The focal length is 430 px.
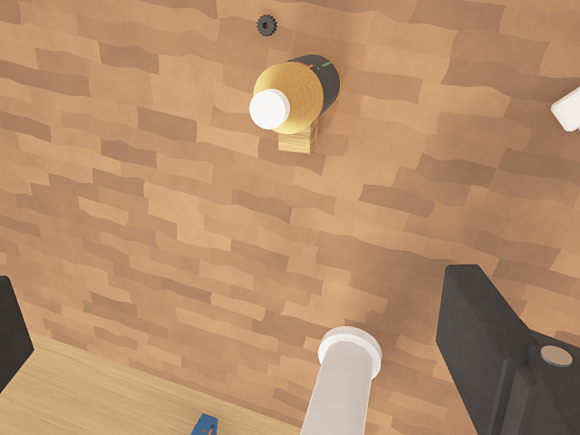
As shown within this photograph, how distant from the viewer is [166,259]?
658 mm

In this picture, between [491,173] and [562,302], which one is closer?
[491,173]

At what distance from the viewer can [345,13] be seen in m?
0.448

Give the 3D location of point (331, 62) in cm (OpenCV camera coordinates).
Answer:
(4.4, -16.4, 45.7)

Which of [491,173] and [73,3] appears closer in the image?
[491,173]

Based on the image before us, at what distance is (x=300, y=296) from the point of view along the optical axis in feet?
2.018

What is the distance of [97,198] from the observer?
64.8 centimetres

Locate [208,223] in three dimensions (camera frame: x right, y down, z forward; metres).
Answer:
(-0.115, 0.008, 0.608)

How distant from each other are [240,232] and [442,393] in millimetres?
369

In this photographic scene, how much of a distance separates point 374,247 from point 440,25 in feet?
0.865

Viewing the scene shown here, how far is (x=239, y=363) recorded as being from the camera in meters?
0.706

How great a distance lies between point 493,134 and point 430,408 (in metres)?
0.408

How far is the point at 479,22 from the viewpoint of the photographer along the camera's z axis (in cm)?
41.8

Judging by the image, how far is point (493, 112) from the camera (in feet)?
1.467

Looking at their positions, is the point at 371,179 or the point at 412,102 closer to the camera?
the point at 412,102

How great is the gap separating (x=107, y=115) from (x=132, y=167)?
76 mm

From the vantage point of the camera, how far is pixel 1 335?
10.0 centimetres
